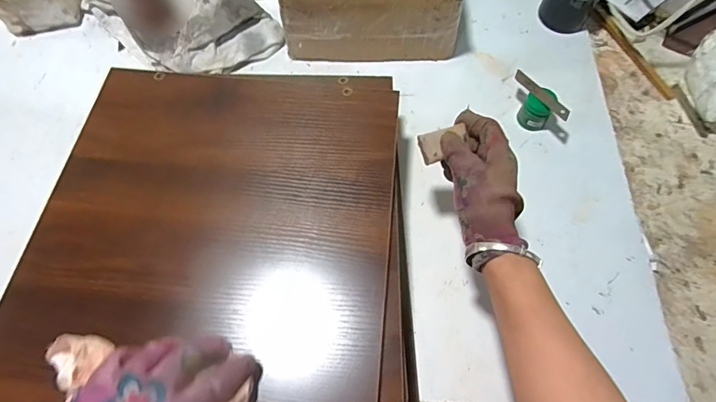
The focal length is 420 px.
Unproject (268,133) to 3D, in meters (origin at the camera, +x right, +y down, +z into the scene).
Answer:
(-0.098, -0.074, 0.461)

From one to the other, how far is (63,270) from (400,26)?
49.4 centimetres

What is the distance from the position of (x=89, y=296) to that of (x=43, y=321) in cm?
4.0

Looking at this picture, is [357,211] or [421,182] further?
[421,182]

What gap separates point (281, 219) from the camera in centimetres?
41.4

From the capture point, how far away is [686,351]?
1.515 feet

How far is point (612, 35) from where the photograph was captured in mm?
697

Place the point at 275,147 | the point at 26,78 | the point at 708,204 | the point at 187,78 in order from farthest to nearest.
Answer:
the point at 26,78 → the point at 708,204 → the point at 187,78 → the point at 275,147

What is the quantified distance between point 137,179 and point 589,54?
0.680 m

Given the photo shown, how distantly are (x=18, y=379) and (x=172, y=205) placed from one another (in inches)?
7.49

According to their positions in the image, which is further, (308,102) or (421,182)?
(421,182)

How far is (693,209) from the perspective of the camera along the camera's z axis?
1.822 ft

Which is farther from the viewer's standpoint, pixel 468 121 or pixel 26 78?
pixel 26 78

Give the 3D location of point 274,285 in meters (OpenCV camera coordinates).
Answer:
(-0.077, 0.079, 0.387)

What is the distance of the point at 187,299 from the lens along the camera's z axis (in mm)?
382

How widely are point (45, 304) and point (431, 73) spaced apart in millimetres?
551

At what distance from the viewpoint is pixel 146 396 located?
282 millimetres

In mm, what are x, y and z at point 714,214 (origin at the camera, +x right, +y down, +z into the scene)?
(486, 19, 557)

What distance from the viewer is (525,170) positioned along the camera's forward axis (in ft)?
1.849

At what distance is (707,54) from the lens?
1.961ft

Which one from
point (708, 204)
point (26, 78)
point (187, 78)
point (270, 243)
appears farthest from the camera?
point (26, 78)

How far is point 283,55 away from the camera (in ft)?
2.116

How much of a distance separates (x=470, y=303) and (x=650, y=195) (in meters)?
0.313
